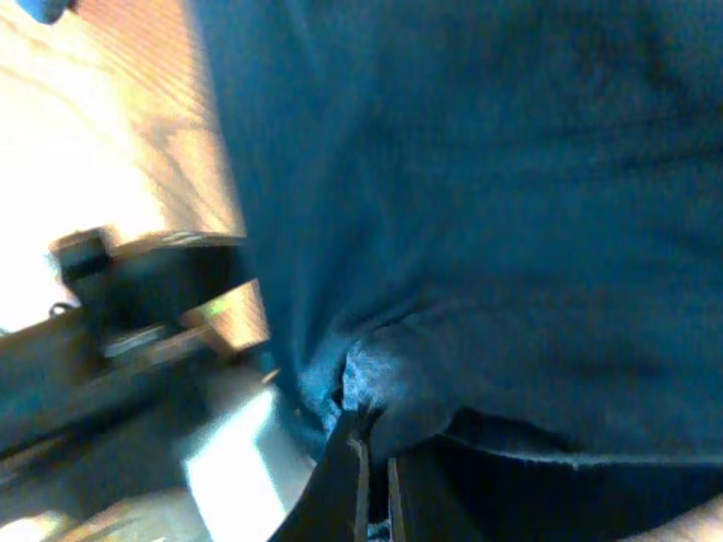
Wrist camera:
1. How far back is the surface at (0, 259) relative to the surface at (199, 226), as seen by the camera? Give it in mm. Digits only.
322
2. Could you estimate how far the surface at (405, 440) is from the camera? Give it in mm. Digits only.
77
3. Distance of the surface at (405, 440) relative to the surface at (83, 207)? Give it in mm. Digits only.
558
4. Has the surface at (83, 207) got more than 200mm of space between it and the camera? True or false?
True
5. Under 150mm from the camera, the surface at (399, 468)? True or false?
True
